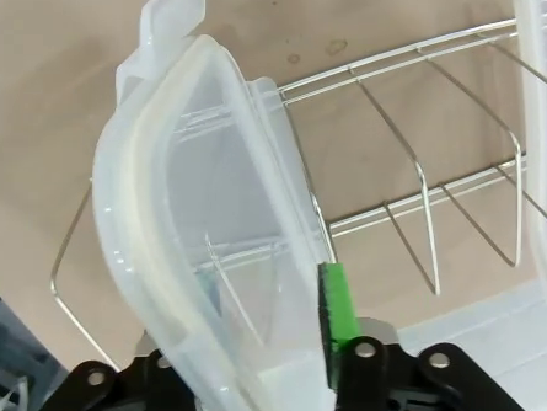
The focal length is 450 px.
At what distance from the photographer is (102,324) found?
31.7 centimetres

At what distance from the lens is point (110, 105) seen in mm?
234

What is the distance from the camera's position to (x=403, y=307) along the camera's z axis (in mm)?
308

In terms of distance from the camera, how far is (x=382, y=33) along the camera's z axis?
0.22 meters

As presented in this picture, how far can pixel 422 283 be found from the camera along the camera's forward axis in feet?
0.98

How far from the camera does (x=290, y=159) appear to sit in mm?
251

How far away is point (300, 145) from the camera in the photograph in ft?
0.81

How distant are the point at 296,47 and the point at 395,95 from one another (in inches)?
2.35

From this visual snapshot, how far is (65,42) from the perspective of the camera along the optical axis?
0.707 ft

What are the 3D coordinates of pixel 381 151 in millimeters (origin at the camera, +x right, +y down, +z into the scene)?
(62, -31, 249)

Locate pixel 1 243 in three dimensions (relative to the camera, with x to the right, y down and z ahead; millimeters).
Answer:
(-196, 27, 280)

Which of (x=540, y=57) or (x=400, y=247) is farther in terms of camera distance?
(x=400, y=247)

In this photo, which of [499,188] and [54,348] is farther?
[54,348]

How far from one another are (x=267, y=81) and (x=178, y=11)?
5.9 cm

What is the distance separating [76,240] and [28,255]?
0.04 metres

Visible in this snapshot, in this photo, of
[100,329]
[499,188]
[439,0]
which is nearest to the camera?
[439,0]

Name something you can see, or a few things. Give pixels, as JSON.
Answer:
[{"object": "wire rack", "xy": [440, 204]}]
